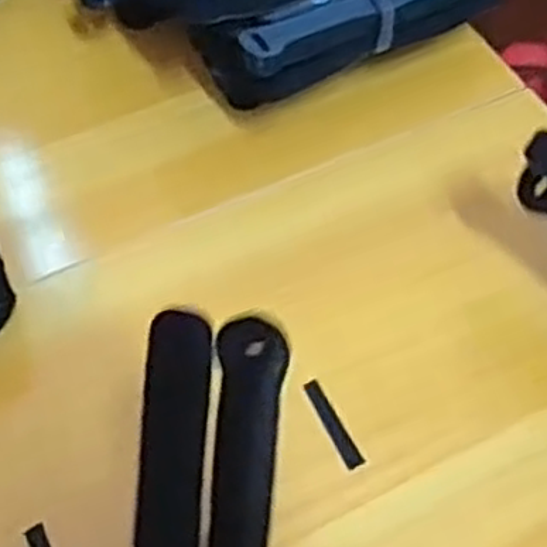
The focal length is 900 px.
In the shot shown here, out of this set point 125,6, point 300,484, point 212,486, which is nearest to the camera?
point 212,486

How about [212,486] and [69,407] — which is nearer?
[212,486]

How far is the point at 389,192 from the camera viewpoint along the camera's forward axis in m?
0.551

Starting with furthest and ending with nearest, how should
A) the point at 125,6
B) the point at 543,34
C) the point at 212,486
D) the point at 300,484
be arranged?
1. the point at 543,34
2. the point at 125,6
3. the point at 300,484
4. the point at 212,486

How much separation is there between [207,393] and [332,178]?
0.810 ft

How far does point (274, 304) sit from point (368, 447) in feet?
0.330

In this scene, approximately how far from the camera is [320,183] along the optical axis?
0.561 metres

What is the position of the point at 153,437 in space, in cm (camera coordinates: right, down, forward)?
(-4.4, 6.0, 33.7)

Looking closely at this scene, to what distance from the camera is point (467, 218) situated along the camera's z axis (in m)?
0.579

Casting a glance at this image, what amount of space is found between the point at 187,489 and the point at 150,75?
14.84 inches

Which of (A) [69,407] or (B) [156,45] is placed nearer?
(A) [69,407]

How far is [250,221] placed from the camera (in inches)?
22.48

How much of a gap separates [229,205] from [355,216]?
81mm

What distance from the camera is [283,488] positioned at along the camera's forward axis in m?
0.527

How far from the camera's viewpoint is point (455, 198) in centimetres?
57.1

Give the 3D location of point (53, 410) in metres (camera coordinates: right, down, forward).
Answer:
(-0.136, 0.084, 0.562)

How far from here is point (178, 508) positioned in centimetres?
33.2

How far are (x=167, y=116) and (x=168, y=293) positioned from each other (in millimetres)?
130

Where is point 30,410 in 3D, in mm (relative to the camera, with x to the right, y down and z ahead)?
(-149, 84, 559)

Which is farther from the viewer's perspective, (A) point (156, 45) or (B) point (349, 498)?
(A) point (156, 45)

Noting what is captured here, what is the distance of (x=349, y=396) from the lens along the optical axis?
544mm

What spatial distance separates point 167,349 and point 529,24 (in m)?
0.775

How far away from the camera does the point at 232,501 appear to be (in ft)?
1.103
